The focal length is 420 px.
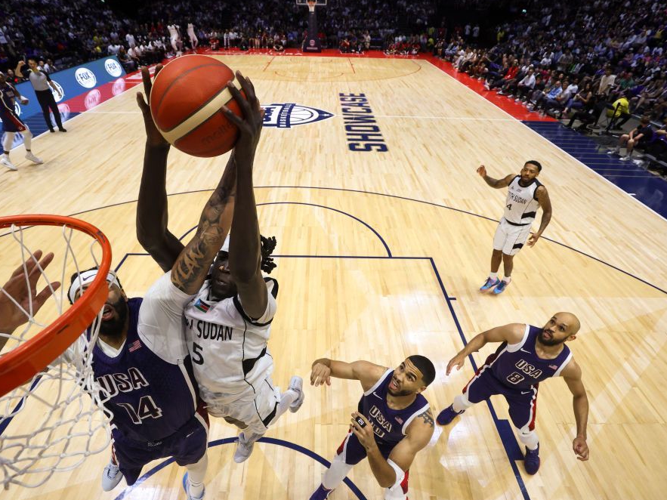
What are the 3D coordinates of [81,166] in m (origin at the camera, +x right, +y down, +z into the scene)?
(-4.95, -1.64, 7.99)

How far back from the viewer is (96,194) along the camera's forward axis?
6.92m

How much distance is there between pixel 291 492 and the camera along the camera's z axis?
9.76 ft

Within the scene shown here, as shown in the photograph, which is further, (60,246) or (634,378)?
(60,246)

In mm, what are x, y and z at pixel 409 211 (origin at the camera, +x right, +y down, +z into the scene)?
(1229, -617, 6755)

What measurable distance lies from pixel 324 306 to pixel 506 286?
7.47 feet

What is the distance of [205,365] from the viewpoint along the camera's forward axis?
200cm

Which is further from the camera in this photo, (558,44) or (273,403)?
(558,44)

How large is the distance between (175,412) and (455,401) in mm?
2291

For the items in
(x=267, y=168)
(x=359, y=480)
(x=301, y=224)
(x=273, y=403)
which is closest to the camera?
(x=273, y=403)

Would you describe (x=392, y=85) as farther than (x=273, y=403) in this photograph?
Yes

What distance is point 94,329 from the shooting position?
1.72m

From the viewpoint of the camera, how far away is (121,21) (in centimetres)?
2530

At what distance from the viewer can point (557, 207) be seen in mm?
7237

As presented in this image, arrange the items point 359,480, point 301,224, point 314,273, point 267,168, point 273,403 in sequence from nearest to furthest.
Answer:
point 273,403, point 359,480, point 314,273, point 301,224, point 267,168

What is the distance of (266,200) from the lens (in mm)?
6828

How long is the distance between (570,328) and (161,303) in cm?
251

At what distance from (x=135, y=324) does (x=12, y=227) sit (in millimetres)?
850

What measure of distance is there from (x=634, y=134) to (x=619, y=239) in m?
4.85

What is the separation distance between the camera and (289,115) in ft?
37.7

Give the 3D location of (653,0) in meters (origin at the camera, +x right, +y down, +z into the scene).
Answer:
(13.44, -10.49, 17.86)

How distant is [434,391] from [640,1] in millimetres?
22576

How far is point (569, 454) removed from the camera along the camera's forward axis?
3.38 meters
